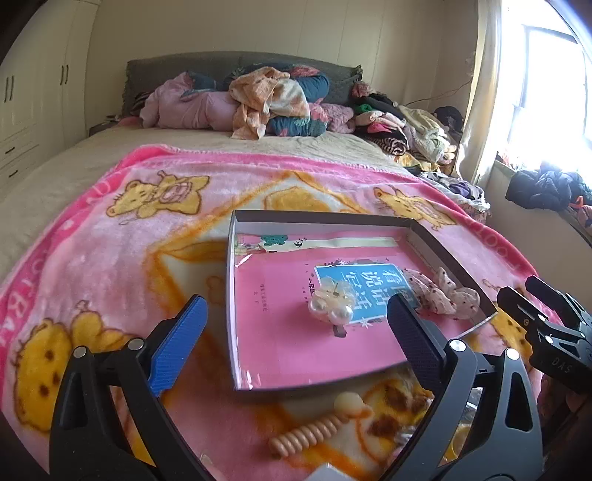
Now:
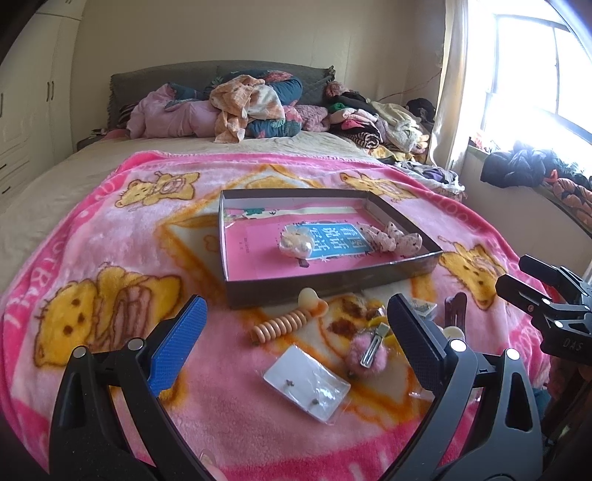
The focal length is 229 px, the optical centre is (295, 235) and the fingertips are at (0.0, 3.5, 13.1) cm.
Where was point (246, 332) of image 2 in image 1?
[263, 439]
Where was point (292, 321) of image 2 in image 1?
[324, 429]
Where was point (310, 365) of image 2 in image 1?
out of view
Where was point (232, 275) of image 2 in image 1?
[244, 350]
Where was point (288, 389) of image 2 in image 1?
out of view
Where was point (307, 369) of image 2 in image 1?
out of view
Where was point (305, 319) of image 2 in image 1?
[341, 424]
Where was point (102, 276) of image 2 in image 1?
[76, 326]
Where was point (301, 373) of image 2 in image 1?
out of view
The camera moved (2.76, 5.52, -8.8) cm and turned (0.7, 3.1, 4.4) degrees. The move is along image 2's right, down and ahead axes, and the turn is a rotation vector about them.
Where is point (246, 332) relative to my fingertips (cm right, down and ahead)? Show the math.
Match in image 1: (263, 439)
Lens distortion: too large to triangulate
Depth ~ 19.6 cm
Right of the camera ~ -4.5 cm
Down from the camera ~ 9.1 cm
From the fingertips = (right, down, depth) - fingertips = (-4.5, 9.1, 19.6) - (0.0, 3.5, 13.1) = (-4.5, 5.6, 6.5) cm
Would closing now pinch that exact spot? no
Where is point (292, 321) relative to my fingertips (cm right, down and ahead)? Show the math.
Match in image 1: (324, 429)
Lens distortion: too large to triangulate
Depth ~ 20.0 cm
Right of the camera ~ -0.3 cm
Down from the camera ~ 7.9 cm
From the fingertips = (right, down, depth) - fingertips = (-0.3, 7.9, 20.0) - (0.0, 3.5, 13.1) = (-0.3, 4.4, 6.9) cm
Would closing now pinch that exact spot? no
